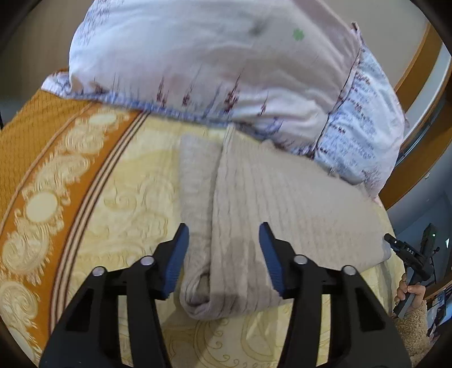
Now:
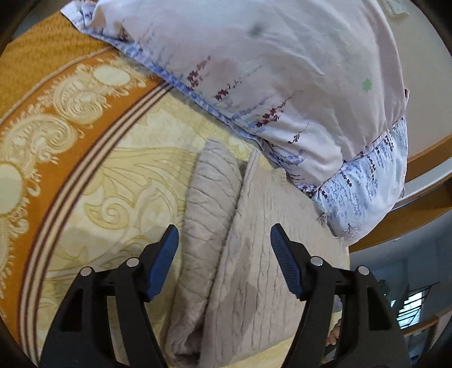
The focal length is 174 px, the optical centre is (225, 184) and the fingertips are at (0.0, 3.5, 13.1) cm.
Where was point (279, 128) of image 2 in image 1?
[244, 106]
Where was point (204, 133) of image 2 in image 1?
[185, 134]
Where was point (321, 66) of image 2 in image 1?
[246, 41]
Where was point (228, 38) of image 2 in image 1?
[169, 59]
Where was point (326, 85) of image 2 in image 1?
[260, 53]
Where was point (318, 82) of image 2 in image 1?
[252, 55]
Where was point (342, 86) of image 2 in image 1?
[275, 47]
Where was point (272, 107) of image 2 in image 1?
[228, 92]
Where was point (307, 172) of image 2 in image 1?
[292, 134]
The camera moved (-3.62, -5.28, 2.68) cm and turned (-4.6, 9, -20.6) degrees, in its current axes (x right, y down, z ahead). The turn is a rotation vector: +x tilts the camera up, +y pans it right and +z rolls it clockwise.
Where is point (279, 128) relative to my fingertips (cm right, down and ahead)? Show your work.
In image 1: (244, 106)
Lens distortion: small
Without the rotation = (244, 106) rotated by (4.6, -9, 20.6) degrees = (247, 98)
Disparity in x = 247 - 279 = -32 px
Pixels from centre = 247 - 225 = 22 px
Depth = (focal length · move right - pixels from centre · move ahead) / disparity = (174 · (-3.62) - 22 · 2.68) / (-32) = (-629.88 - 58.96) / (-32) = -688.84 / (-32) = 21.5 cm
Right of the camera ≈ 7.2 cm
Down from the camera ≈ -7.4 cm
Offset = (right, down, depth) - fingertips = (7.2, -7.4, 21.5) - (0.0, 3.5, 13.1) = (7.2, -10.9, 8.4) cm
Is that point where the fingertips would close? no
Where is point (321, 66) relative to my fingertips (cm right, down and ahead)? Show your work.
In image 1: (246, 41)
Lens distortion: too large to triangulate
Depth by eye ≈ 13.4 cm
Right of the camera ≈ 10.5 cm
Down from the camera ≈ -12.8 cm
Offset = (right, down, depth) - fingertips = (10.5, -12.8, 13.4) - (0.0, 3.5, 13.1) = (10.5, -16.3, 0.3) cm
Is that point where the fingertips would close? no
